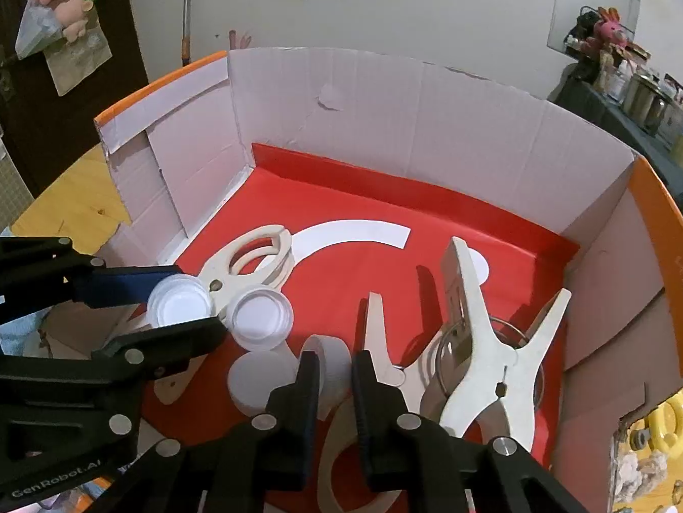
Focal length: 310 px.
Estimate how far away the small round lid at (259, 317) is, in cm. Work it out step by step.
True span ≈ 3.2 cm
Edges: (259, 285), (259, 350)
Span in the image = 350 - 285 = 65 px
Depth = focal length × true span / span in the image = 310 × 3.2 / 65 = 15.3 cm
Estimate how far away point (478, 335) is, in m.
0.117
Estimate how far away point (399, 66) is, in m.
0.144
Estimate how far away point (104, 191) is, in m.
0.269
